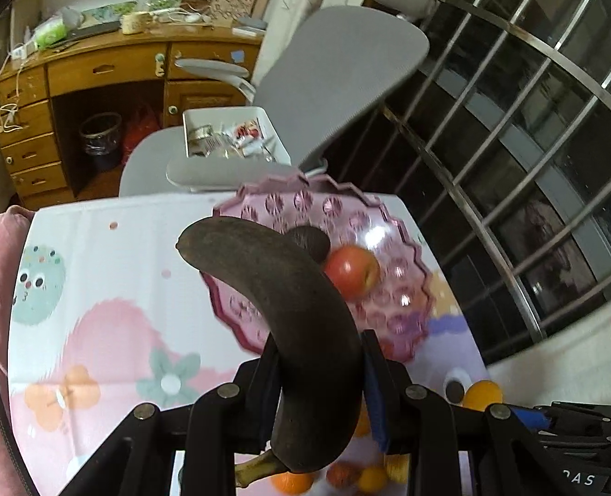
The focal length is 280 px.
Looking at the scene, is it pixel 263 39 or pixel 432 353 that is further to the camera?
pixel 263 39

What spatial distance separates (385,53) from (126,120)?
127.5 centimetres

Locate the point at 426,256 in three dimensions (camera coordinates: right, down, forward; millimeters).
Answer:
(213, 12, 468)

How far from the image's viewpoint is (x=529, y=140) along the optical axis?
0.377 meters

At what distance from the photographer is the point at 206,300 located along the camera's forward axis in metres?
0.309

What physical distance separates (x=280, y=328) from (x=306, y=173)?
525 mm

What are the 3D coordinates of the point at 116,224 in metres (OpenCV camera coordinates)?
(-0.259, -0.037, 0.326)

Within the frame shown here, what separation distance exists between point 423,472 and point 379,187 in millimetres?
797

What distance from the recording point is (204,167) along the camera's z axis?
39.6 cm

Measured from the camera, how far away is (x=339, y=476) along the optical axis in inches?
8.25

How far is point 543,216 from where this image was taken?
14.81 inches

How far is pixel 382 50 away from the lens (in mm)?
436

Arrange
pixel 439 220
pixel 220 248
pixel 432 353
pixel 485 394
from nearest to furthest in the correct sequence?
pixel 220 248 < pixel 485 394 < pixel 432 353 < pixel 439 220

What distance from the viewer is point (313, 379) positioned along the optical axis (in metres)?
0.093

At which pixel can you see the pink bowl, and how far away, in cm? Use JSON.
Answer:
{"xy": [393, 231], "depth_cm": 38.4}

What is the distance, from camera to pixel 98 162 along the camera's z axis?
42.82 inches

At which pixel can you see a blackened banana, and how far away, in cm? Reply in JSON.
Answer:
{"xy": [282, 305], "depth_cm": 10.1}

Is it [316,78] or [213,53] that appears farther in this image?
[213,53]

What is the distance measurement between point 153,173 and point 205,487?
2.511 ft
